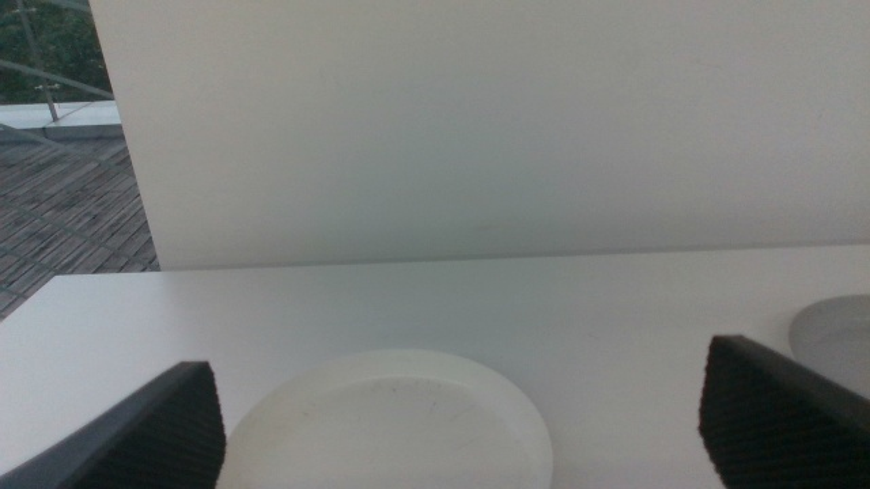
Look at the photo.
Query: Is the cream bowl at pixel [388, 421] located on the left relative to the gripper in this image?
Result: Yes
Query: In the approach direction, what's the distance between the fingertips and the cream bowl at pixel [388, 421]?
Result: About 21.8 centimetres
